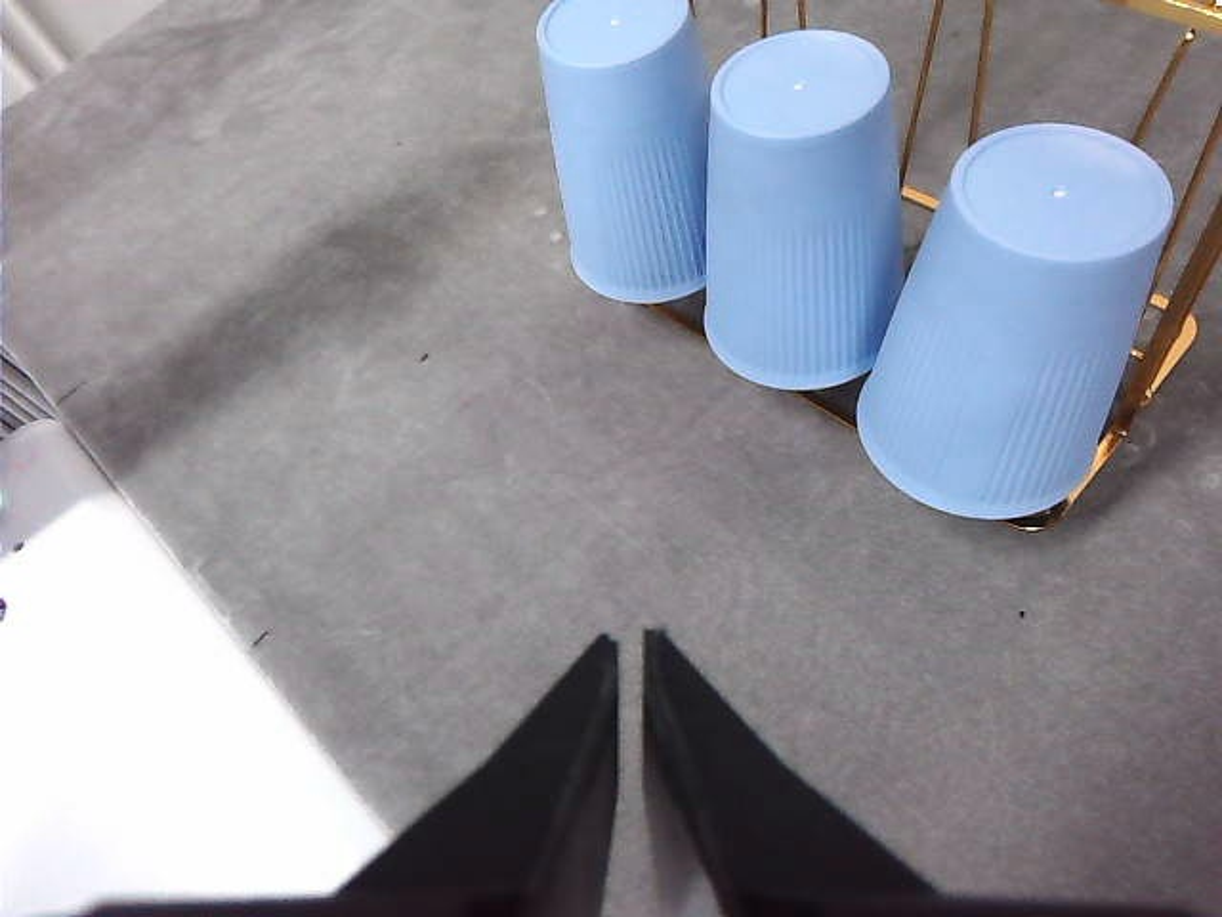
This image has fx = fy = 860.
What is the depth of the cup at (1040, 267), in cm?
26.0
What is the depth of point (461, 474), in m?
0.40
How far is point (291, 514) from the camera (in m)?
0.41
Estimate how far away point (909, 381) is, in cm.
27.0
